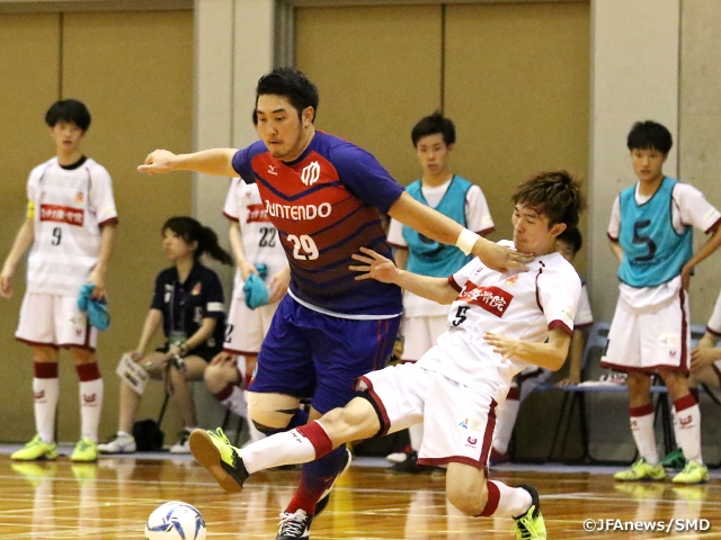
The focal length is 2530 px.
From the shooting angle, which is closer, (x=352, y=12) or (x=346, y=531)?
(x=346, y=531)

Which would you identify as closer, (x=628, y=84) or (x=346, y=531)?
(x=346, y=531)

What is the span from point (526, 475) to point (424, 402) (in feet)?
24.8

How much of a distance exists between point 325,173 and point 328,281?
488 millimetres

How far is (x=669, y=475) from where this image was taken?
1745cm

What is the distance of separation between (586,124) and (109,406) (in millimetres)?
5028

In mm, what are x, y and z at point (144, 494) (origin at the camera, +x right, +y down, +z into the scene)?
(-1170, 1219, 13703)

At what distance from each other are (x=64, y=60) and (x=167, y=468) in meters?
6.56

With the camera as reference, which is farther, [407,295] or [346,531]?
[407,295]

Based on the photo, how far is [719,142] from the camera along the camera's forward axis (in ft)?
62.7

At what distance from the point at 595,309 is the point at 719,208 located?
1.25 meters

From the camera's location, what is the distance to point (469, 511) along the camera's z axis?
9336mm

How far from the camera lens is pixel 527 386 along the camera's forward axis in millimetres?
18844

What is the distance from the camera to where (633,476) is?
16.5 metres

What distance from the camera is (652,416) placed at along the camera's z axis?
17437 mm

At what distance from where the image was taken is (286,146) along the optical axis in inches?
382

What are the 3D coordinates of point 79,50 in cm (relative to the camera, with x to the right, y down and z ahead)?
(-254, -199, 2286)

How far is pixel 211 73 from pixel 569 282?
12.0m

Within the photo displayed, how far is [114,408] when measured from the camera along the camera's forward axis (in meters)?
22.2

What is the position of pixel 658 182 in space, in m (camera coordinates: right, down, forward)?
(2.04, -0.60, 17.27)

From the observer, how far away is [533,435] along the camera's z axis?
2008cm
